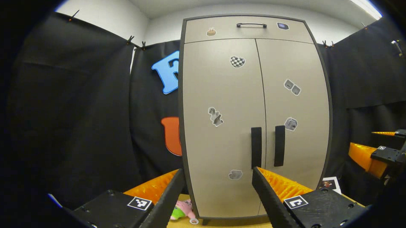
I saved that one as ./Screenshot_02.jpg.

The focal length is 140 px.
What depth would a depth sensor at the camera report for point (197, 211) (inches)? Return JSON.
{"value_in": 17.0}
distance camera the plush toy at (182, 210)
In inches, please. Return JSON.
{"value_in": 22.5}
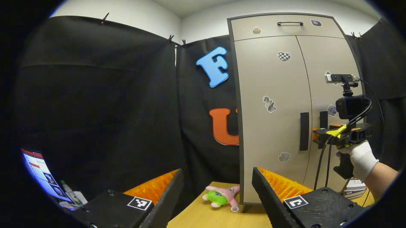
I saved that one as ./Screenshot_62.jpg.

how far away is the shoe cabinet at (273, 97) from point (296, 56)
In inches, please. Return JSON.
{"value_in": 8.0}
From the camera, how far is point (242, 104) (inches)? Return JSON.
{"value_in": 18.0}
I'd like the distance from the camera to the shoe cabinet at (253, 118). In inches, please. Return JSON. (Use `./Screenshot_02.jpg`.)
{"value_in": 15.3}
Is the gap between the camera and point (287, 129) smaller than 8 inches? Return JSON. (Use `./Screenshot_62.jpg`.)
{"value": false}
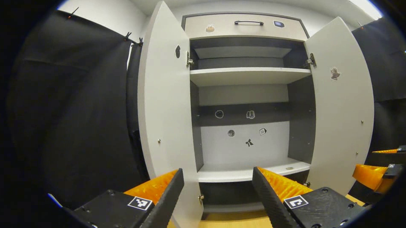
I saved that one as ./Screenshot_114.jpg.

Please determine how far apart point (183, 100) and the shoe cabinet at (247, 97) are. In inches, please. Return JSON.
{"value_in": 16.4}
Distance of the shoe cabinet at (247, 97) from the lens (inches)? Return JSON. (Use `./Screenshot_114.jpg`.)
{"value_in": 26.7}
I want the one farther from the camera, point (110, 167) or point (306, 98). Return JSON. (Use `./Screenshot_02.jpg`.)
{"value": "point (110, 167)"}
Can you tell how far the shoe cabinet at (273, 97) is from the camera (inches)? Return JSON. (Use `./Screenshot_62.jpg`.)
{"value_in": 16.2}
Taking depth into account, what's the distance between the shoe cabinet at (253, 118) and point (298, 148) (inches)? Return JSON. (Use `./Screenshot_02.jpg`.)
{"value_in": 8.3}
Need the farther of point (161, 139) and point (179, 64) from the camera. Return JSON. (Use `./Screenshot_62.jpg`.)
{"value": "point (179, 64)"}
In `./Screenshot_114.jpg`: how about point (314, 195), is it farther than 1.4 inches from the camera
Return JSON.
{"value": true}
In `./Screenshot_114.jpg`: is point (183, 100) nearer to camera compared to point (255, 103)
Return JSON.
{"value": true}
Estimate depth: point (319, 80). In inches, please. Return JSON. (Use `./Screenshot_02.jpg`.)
{"value_in": 12.9}
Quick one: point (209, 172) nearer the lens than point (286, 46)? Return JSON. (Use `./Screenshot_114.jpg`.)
{"value": false}
